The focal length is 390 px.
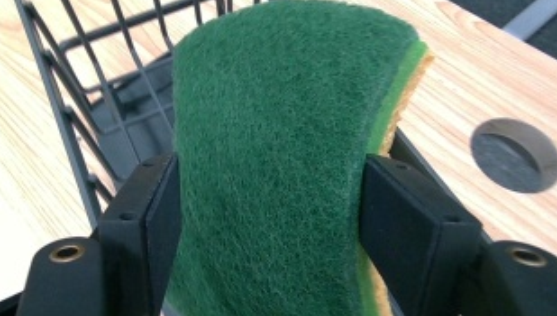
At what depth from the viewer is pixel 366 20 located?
0.11 meters

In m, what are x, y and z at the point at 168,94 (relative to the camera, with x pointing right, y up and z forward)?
(-0.061, 0.035, 0.213)

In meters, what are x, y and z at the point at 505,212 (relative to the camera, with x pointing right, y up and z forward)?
(0.122, -0.030, 0.225)

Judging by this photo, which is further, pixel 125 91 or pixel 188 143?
pixel 125 91

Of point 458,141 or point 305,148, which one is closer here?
point 305,148

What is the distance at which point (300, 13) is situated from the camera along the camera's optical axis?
115 mm

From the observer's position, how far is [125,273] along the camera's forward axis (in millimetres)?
67

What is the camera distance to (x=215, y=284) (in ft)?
0.36

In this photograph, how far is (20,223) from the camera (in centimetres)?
19.8

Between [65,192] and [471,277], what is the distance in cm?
20.7

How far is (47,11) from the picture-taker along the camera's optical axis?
274mm

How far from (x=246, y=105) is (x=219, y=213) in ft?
0.10

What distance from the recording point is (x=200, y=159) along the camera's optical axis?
0.361 ft

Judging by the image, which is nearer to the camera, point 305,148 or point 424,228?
point 424,228

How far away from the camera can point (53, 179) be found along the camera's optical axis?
0.21m

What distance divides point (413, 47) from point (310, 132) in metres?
0.03

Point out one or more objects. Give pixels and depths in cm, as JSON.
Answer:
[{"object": "sponge", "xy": [280, 172], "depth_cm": 10.3}]

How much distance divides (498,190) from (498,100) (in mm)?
65
